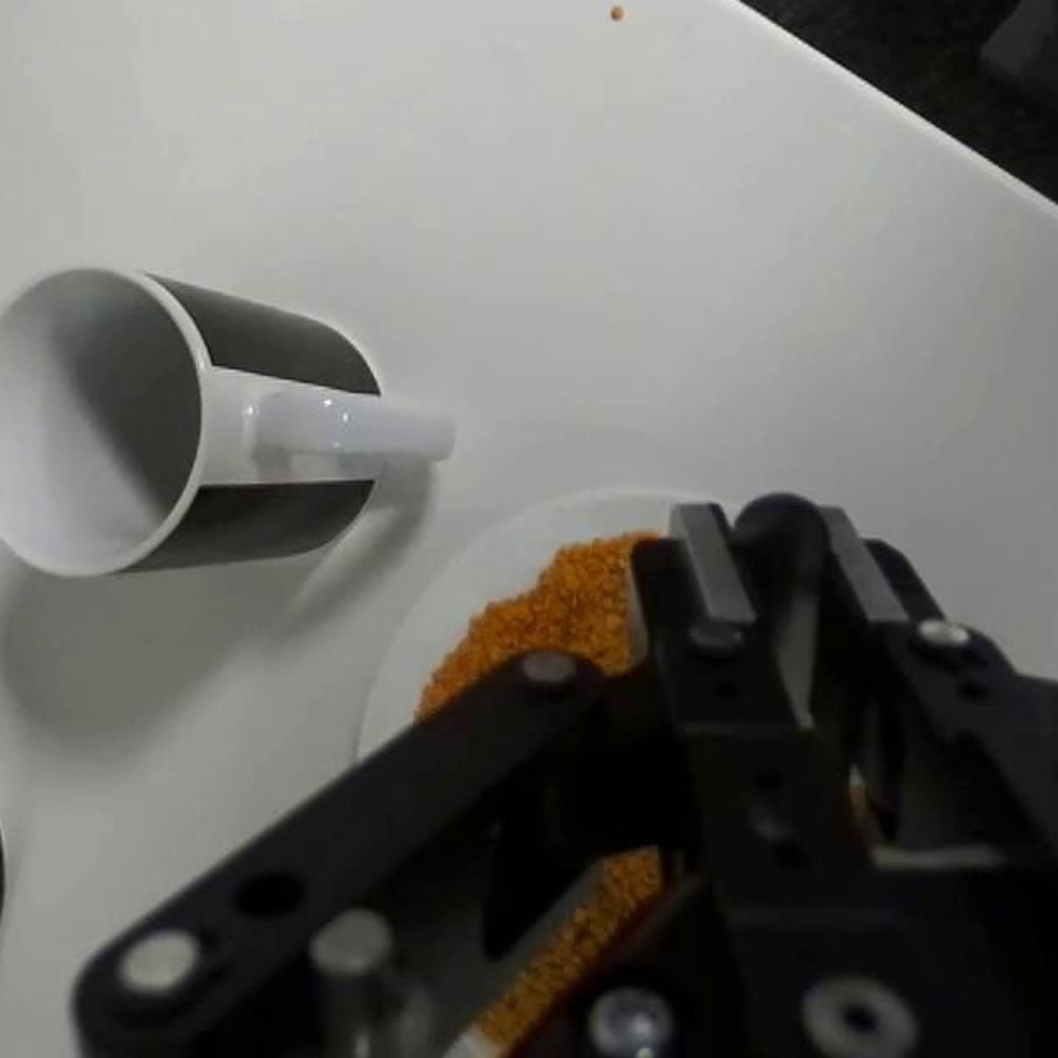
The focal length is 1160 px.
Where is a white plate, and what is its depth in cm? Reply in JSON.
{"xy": [492, 570], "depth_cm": 37.1}
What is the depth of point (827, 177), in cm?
34.6
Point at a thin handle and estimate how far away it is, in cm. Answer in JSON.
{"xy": [312, 422], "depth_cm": 31.2}
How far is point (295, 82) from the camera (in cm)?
41.5
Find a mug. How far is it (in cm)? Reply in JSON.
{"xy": [114, 439], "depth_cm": 38.1}
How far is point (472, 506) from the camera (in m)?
0.384
